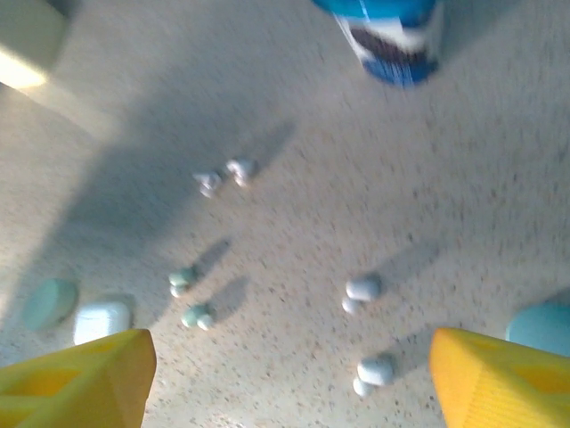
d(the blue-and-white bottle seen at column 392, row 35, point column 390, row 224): 0.121 meters
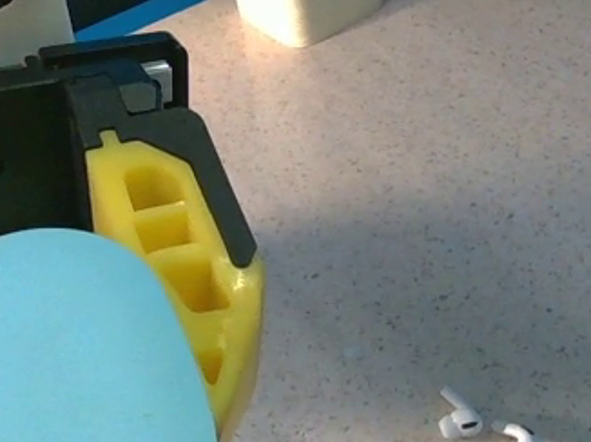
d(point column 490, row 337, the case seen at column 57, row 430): 0.377 meters
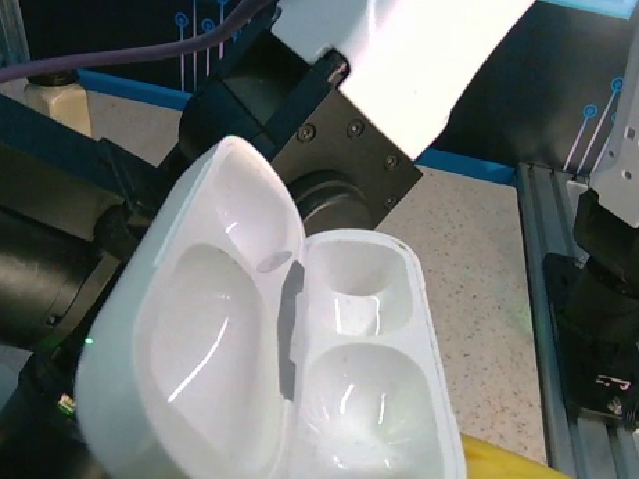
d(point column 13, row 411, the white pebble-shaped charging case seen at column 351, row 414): 0.190 meters
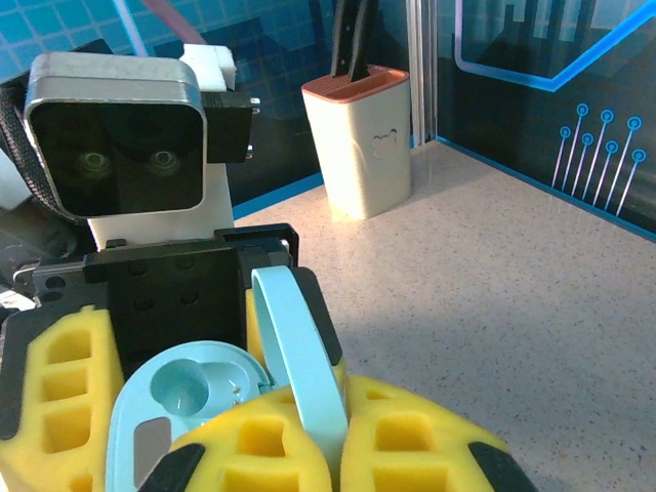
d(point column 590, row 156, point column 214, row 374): 0.657 meters
